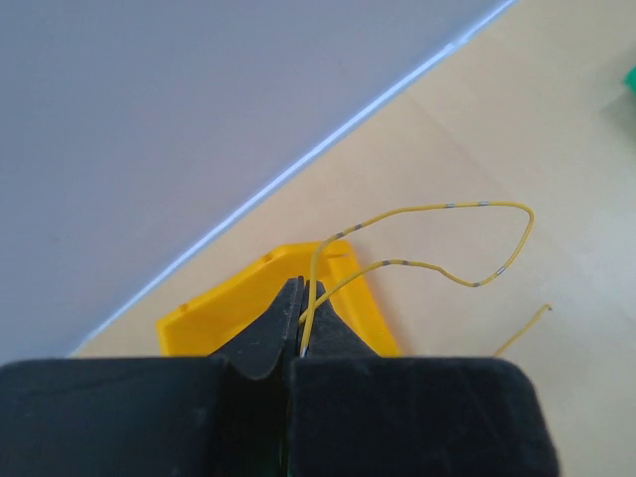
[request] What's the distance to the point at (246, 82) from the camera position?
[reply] About 319 mm
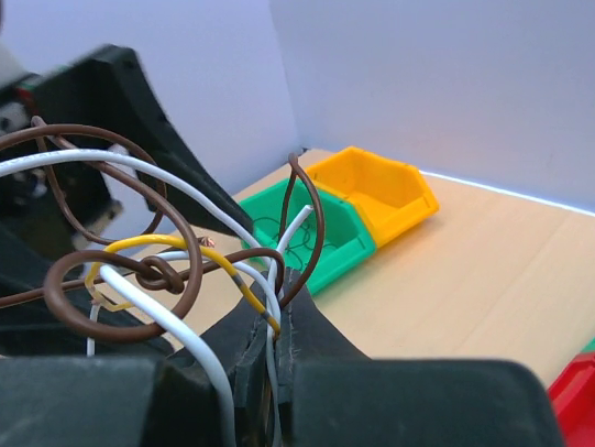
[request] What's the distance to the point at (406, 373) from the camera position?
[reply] About 33 mm
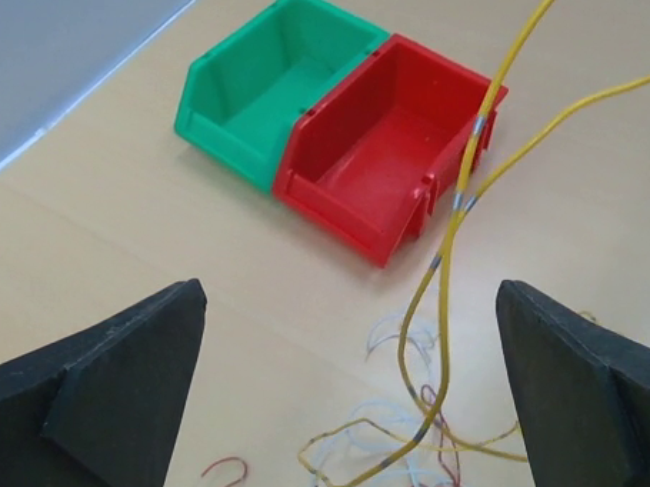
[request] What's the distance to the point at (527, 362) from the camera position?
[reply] About 122 mm
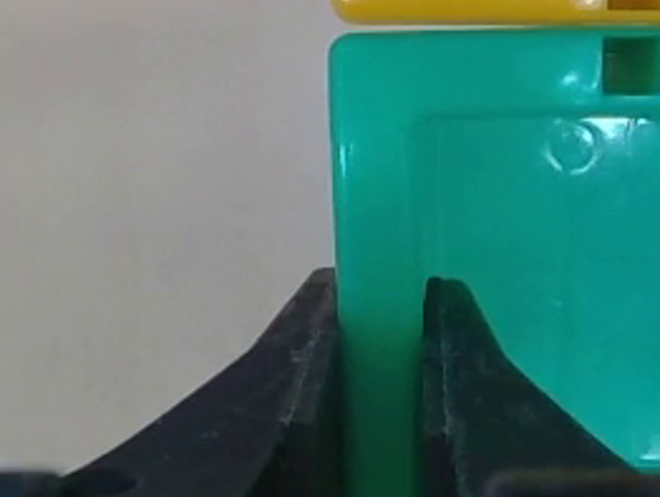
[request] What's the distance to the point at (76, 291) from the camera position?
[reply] About 270 mm
